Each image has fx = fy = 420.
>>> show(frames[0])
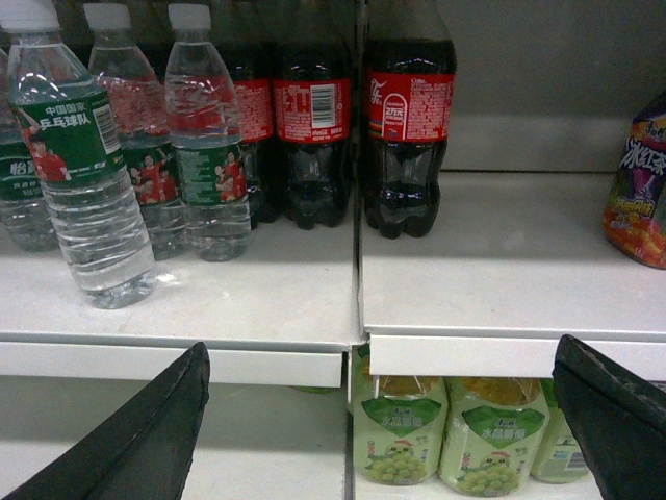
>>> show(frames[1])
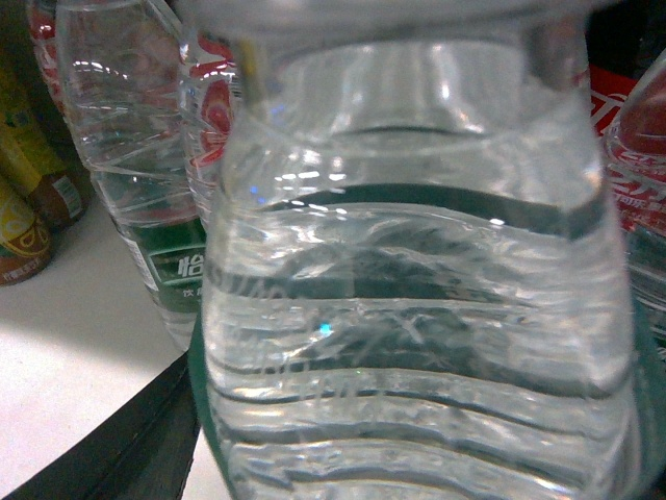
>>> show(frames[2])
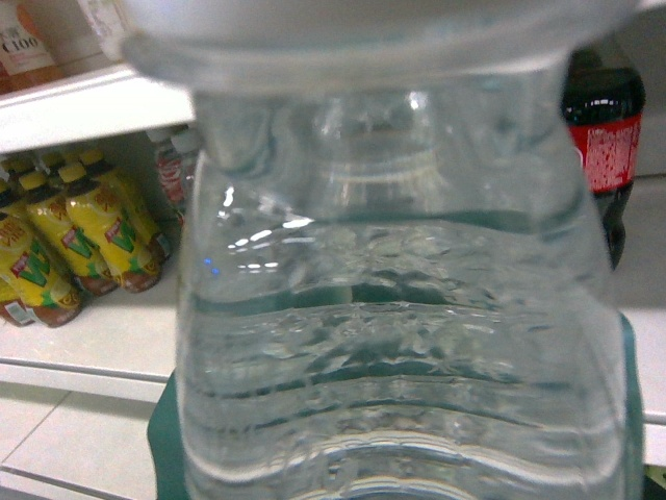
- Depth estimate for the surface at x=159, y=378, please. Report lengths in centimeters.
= 48
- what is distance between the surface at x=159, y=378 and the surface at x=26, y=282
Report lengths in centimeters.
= 27
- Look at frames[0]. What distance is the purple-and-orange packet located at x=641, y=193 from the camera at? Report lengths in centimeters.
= 38
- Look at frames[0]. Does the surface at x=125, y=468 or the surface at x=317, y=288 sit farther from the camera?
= surface at x=317, y=288
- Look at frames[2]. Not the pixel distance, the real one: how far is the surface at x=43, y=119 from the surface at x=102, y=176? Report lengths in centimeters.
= 33
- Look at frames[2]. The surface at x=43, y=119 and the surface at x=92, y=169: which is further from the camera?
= surface at x=92, y=169
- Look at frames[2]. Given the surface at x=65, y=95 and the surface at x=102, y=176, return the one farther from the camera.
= surface at x=102, y=176
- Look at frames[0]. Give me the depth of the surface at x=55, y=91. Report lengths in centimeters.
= 27
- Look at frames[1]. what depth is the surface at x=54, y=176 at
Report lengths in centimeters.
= 35
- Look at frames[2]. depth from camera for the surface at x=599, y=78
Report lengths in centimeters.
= 32
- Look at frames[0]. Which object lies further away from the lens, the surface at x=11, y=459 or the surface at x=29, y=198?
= surface at x=11, y=459
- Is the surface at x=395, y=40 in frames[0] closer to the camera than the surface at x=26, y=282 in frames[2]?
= Yes.
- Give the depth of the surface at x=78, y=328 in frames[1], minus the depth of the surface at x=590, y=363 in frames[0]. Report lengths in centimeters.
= 20
